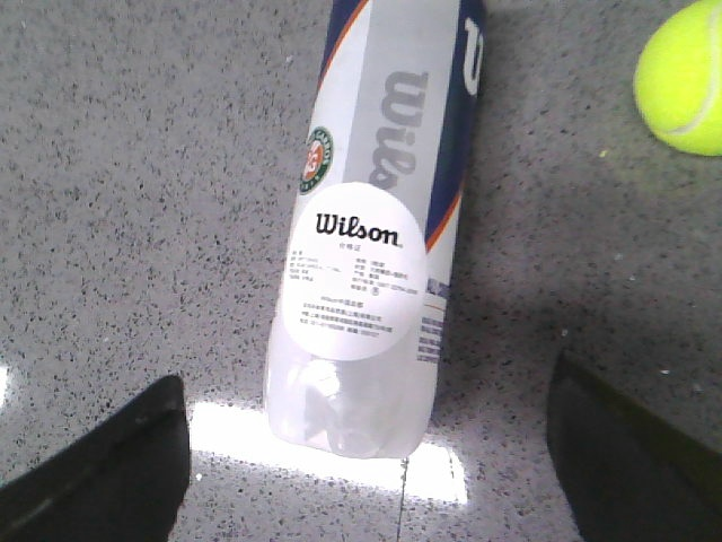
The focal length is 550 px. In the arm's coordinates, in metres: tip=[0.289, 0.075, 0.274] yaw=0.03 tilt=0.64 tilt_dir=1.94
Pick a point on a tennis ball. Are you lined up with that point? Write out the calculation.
Tennis ball: pixel (678, 78)
Where the gripper would land if lowered straight down: (426, 401)
Offset right in the picture ~ 0.100 m
Offset up in the picture ~ 0.112 m
Picture right, in the arm's axes = (cos(yaw), sin(yaw)) = (cos(0.03), sin(0.03)) = (1.000, 0.030)
Picture up, in the arm's axes = (-sin(yaw), cos(yaw)) = (-0.030, 1.000)
Move = offset right * picture right + offset up * picture up = 0.100 * (1.000, 0.030) + 0.112 * (-0.030, 1.000) = (0.097, 0.115) m
New position = tip + move = (0.289, 0.075) + (0.097, 0.115) = (0.386, 0.190) m
Length of the move = sqrt(0.097**2 + 0.115**2) = 0.150 m
Lined up (within 0.02 m)? 0.150 >= 0.02, so no
